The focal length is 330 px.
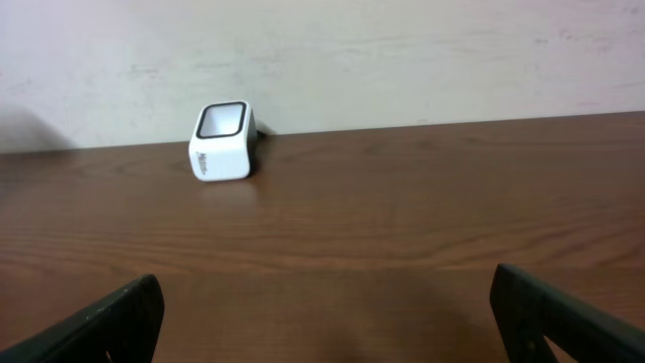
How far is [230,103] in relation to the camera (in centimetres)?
52.4

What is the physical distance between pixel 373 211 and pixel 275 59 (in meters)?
0.32

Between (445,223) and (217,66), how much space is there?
44.8cm

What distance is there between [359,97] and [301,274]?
355 millimetres

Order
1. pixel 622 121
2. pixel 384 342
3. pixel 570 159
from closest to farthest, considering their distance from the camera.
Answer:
pixel 384 342 → pixel 570 159 → pixel 622 121

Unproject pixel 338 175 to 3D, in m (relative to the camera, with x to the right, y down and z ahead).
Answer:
(0.027, -0.006, 0.470)

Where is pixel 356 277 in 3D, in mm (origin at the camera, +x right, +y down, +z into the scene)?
(35, 92, 308)

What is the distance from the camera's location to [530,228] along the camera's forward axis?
1.108 feet

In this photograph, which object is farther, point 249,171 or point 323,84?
point 323,84

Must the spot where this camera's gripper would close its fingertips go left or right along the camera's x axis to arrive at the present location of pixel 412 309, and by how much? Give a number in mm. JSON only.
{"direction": "right", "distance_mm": 78}

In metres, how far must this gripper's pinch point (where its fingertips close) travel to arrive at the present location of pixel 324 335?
0.19

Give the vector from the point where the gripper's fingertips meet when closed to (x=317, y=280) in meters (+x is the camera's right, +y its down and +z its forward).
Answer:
(-0.001, 0.060, 0.215)

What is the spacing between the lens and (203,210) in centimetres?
43.5

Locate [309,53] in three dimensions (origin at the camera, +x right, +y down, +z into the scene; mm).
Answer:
(-16, -208, 538)

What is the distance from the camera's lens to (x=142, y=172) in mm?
551

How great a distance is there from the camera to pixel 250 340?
26.5cm

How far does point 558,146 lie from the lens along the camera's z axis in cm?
47.1

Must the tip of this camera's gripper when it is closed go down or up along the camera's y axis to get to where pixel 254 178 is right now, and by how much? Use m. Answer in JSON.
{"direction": "up", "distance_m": 0.037}

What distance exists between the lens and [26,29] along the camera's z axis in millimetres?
558

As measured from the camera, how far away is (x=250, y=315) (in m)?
0.29

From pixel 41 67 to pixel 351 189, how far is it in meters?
0.61

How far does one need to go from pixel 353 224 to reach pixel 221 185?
0.22 metres

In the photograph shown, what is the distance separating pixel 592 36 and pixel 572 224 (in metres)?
0.34

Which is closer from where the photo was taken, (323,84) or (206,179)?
(206,179)

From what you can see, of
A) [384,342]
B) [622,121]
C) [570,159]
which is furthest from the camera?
[622,121]

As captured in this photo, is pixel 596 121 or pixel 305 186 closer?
pixel 305 186

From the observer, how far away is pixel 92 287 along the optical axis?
336 millimetres
